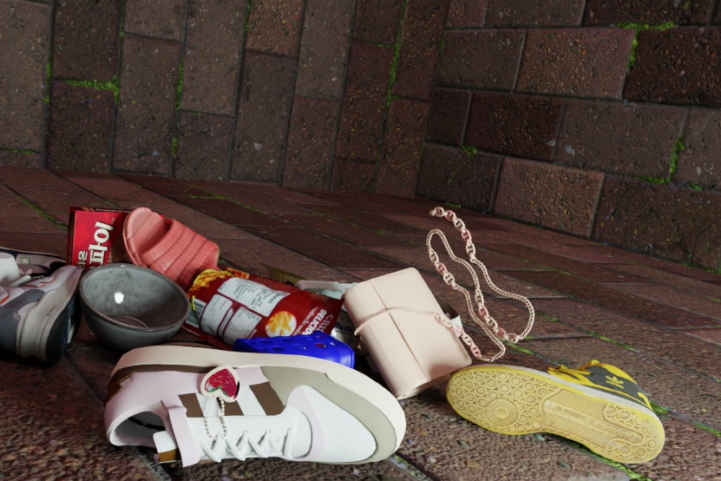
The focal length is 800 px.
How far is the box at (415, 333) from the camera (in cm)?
116.5
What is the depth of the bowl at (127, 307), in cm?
104.0
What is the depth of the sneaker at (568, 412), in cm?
95.1
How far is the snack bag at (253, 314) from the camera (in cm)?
103.6
